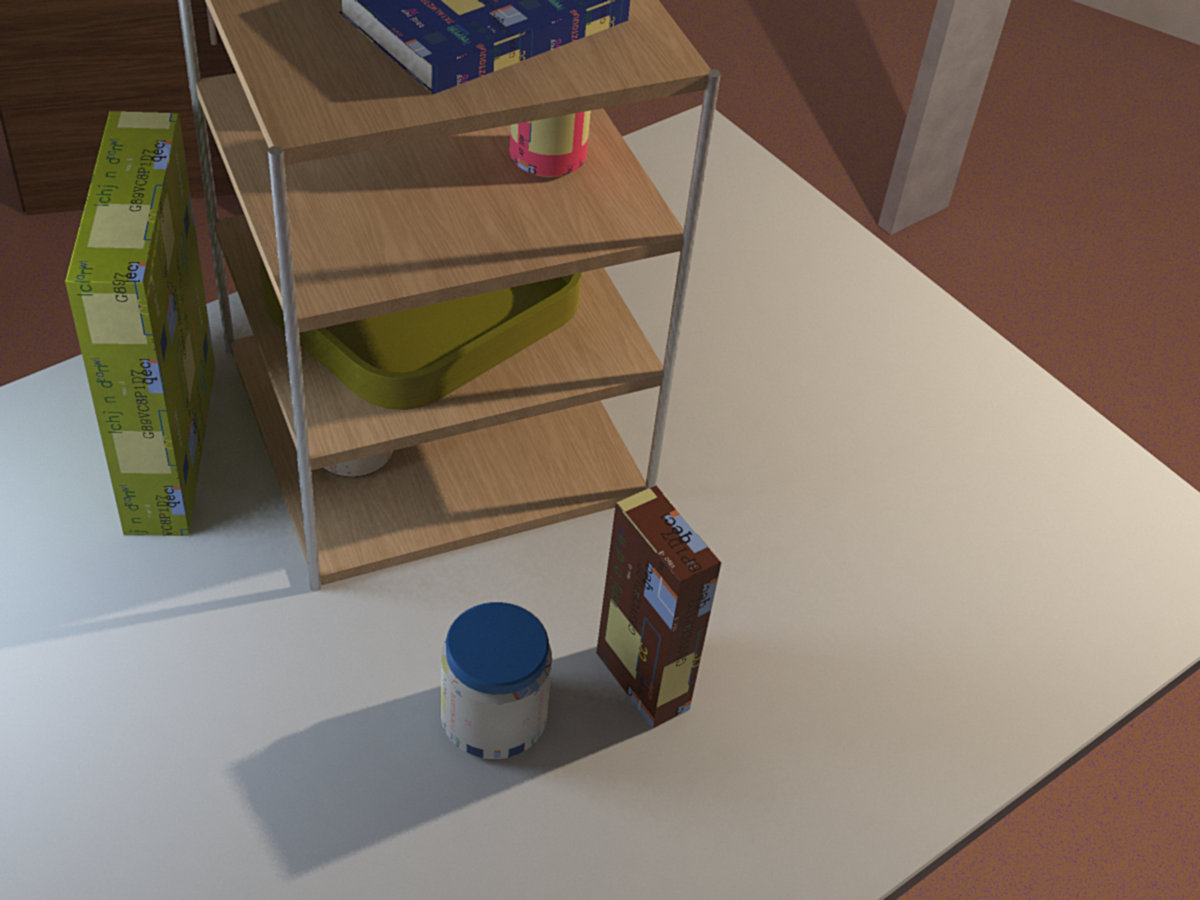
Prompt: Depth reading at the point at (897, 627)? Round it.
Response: 1.4 m

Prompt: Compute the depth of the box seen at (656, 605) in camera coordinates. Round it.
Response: 1.2 m

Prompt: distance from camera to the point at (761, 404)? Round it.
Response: 1.6 m

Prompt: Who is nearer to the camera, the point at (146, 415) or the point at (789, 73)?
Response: the point at (146, 415)

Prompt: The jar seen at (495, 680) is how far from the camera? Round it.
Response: 1.2 m

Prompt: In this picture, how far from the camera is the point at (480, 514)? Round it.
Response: 1.4 m

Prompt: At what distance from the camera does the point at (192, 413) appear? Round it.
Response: 1.4 m

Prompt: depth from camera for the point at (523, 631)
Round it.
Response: 1.2 m

